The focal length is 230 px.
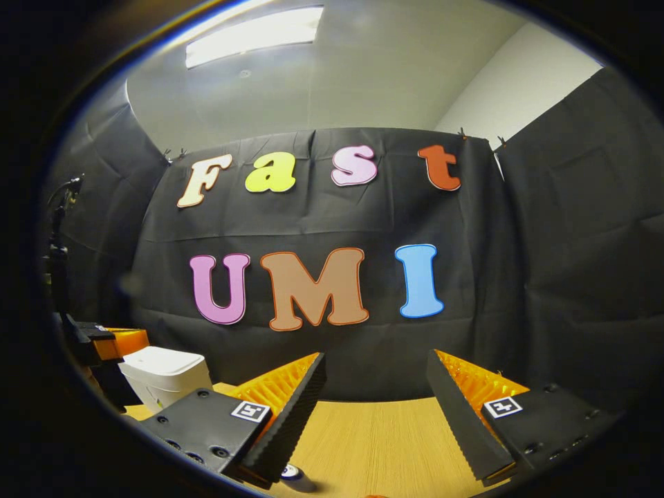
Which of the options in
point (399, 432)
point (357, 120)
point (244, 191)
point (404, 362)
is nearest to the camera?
point (399, 432)

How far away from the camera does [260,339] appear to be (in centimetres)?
80.2

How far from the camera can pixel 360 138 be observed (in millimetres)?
934

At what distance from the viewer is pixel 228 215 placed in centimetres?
87.7

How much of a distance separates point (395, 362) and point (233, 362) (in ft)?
2.136

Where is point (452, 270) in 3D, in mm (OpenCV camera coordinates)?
(447, 85, 766)

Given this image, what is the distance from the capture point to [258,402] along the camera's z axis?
7.6 centimetres

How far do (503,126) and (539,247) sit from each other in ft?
2.924

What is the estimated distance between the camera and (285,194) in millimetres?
907

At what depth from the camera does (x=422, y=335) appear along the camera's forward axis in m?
0.714

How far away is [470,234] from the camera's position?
30.43 inches

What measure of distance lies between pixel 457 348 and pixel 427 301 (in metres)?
0.248

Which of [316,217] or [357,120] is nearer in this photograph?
[316,217]

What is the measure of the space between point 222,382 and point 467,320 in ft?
3.443

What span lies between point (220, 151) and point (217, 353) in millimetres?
1029

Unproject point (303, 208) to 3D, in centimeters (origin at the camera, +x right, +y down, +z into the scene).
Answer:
(-11.6, -18.5, 89.7)

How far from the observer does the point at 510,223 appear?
73.7 cm

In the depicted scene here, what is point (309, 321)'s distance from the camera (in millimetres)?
791

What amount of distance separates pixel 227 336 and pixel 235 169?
0.805 metres

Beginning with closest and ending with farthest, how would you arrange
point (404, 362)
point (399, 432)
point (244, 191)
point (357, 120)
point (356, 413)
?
point (399, 432)
point (356, 413)
point (404, 362)
point (244, 191)
point (357, 120)

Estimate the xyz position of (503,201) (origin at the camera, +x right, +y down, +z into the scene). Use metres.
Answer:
(0.720, -0.258, 0.762)

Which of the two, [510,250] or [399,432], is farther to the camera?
[510,250]

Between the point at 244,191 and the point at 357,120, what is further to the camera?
the point at 357,120
